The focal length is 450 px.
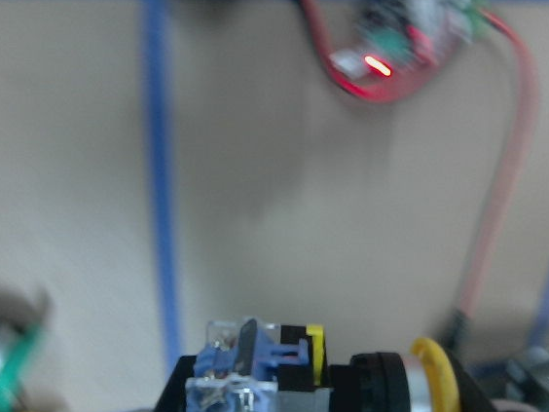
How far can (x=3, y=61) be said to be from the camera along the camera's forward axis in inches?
7.14

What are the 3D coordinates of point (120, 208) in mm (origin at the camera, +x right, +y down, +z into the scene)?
(-73, 1, 215)

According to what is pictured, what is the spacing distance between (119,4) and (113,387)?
201mm

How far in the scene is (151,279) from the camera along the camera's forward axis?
0.234m

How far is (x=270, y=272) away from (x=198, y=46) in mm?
121

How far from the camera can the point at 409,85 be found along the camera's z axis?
216 mm

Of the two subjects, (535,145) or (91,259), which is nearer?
(91,259)

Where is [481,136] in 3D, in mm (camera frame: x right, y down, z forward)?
(109, -36, 237)

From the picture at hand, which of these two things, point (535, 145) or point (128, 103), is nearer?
point (128, 103)

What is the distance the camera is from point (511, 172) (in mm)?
250

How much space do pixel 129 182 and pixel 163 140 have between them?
0.026 m

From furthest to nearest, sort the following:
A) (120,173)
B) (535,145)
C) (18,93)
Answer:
(535,145) > (120,173) > (18,93)

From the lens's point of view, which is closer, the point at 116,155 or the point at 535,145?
the point at 116,155

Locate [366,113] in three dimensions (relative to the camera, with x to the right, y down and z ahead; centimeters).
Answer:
(4.5, -4.5, 21.9)

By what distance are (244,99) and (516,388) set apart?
0.261 m

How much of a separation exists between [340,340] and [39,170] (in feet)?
0.621

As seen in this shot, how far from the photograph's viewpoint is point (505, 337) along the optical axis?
300mm

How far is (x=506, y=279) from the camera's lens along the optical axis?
0.919 ft

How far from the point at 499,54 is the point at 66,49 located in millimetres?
198

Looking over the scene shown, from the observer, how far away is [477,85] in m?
0.224

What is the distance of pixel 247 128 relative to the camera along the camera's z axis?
0.211m

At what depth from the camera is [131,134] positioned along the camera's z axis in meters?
0.203

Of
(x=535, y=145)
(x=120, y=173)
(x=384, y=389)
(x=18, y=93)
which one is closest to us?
(x=384, y=389)
